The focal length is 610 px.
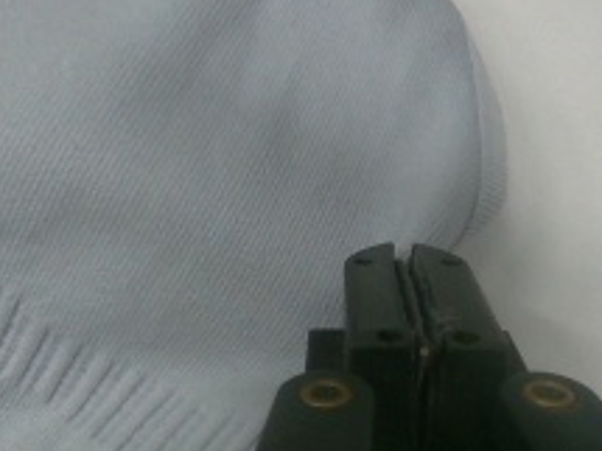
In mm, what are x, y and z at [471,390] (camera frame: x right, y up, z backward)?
(22, -21, -76)

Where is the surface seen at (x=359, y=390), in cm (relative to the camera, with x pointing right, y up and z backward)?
(0.7, -2.0, -7.2)

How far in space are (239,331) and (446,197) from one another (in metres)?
0.058

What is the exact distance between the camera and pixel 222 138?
15.3cm

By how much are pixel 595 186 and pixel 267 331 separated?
93mm

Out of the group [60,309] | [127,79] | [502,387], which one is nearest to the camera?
[502,387]

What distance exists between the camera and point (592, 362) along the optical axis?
0.438 feet

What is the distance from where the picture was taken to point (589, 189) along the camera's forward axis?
155mm

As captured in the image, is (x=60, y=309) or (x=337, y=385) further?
(x=60, y=309)

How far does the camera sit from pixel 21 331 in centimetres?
12.6

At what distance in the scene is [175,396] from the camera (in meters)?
0.122

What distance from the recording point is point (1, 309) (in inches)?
5.07

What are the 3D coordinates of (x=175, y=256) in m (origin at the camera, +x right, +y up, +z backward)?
(-0.028, -0.007, -0.137)

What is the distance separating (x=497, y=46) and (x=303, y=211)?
0.085 meters

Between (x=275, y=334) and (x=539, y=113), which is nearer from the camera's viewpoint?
(x=275, y=334)

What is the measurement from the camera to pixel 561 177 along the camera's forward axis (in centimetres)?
15.7

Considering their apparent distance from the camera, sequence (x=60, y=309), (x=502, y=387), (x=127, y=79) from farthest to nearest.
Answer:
(x=127, y=79) > (x=60, y=309) > (x=502, y=387)

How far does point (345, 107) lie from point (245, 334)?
0.064 meters

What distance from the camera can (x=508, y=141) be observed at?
0.541 feet

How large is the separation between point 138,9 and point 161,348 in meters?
0.093

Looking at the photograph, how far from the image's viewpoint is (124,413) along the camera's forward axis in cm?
11.8

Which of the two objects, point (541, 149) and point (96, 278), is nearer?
point (96, 278)

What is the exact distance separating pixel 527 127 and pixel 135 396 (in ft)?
0.399
